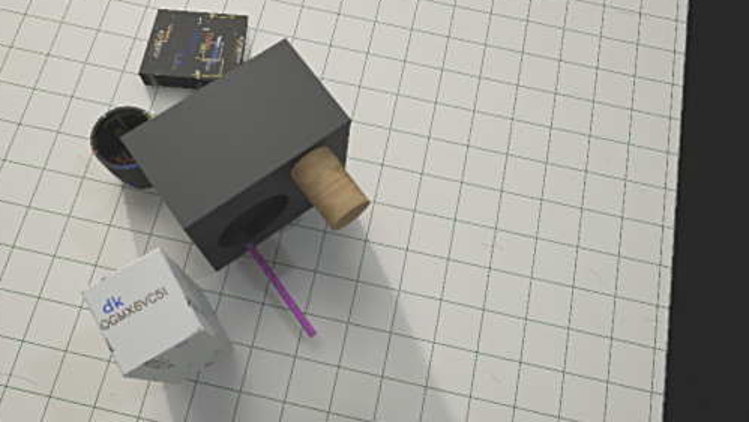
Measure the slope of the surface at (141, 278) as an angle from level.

0°

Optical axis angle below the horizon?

71°

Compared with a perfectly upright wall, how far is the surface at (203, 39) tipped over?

76°

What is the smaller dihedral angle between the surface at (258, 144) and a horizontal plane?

0°

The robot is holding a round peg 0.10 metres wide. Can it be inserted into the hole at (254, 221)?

no

